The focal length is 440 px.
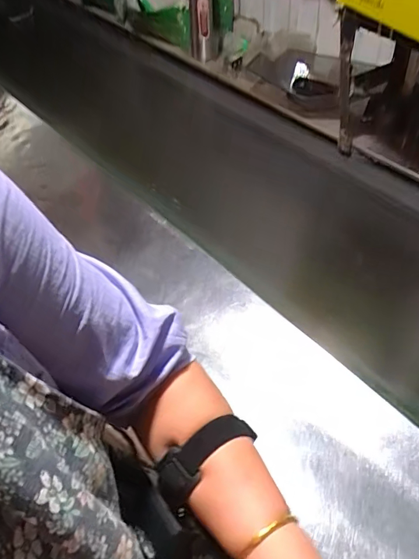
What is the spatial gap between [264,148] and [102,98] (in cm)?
81.3

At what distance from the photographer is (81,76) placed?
62.04 inches

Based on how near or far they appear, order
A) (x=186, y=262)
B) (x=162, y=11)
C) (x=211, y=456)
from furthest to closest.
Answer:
(x=162, y=11)
(x=186, y=262)
(x=211, y=456)

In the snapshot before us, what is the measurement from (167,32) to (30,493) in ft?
4.483

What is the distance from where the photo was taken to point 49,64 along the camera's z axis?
5.331ft

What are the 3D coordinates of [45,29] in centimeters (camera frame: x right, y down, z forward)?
(-54.7, -83.2, 158.3)

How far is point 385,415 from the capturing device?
20.22 inches

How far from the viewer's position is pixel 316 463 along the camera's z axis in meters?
0.483

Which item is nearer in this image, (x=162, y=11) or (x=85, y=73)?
(x=162, y=11)

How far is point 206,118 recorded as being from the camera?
1.168 m

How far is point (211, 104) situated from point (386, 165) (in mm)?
464

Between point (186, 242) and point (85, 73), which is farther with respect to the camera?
point (85, 73)

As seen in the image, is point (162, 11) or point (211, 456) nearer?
point (211, 456)

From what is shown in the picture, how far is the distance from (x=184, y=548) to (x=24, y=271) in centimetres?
26.6

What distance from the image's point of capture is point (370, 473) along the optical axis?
47.0 centimetres

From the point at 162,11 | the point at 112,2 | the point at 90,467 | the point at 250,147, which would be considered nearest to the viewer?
the point at 90,467

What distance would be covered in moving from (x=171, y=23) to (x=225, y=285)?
0.951 m

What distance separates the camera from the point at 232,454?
32.7 centimetres

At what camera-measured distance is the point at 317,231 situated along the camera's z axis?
3.245ft

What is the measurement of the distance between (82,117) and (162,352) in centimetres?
149.4

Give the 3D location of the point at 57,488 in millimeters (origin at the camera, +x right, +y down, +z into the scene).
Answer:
(-75, 104, 214)

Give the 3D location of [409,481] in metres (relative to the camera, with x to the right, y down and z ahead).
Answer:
(0.224, 0.226, 0.464)

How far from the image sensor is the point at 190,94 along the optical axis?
123.1 cm
